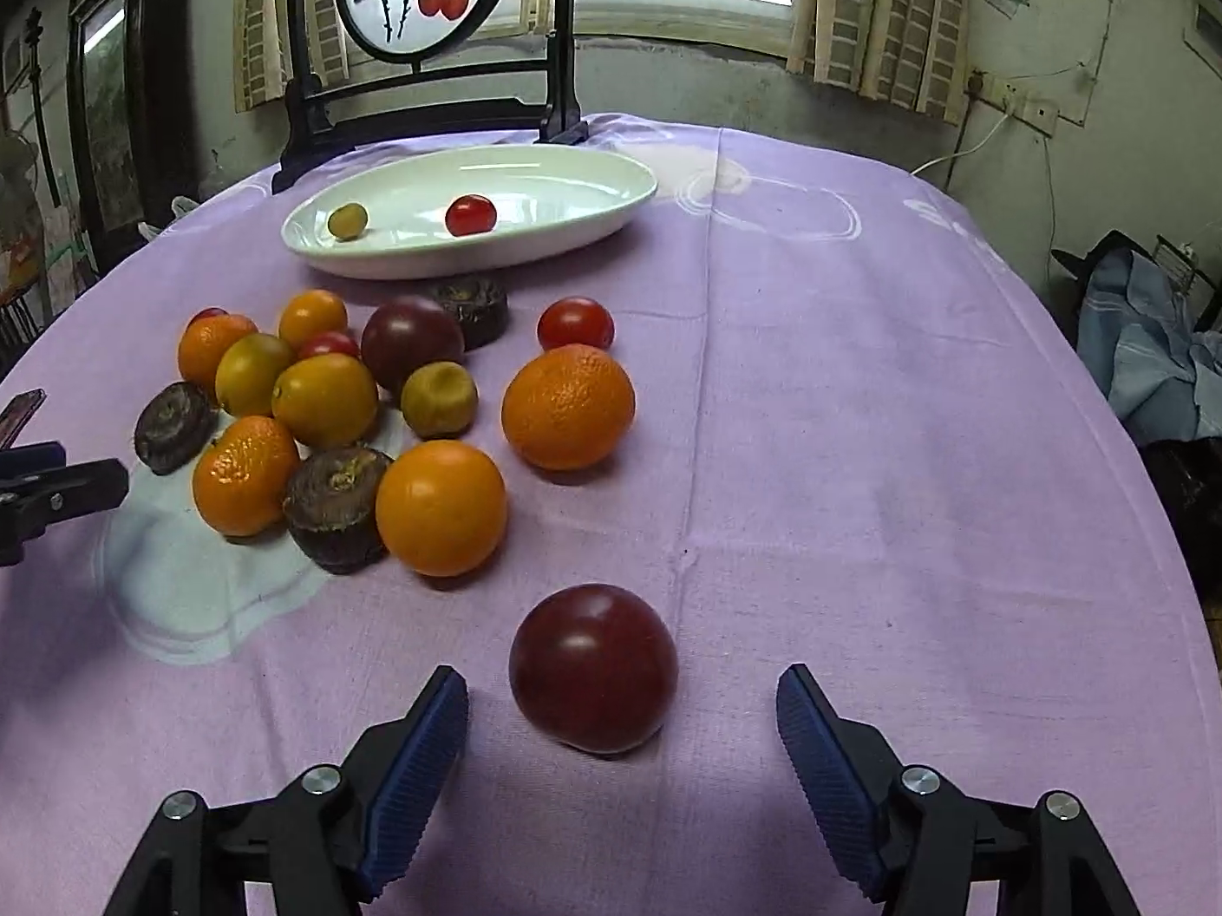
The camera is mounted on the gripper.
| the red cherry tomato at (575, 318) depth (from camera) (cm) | 20.1 |
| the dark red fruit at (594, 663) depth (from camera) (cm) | 10.5 |
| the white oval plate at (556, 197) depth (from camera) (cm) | 33.3 |
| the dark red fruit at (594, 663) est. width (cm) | 3.7 |
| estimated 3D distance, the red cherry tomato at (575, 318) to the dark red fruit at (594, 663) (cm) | 14.8 |
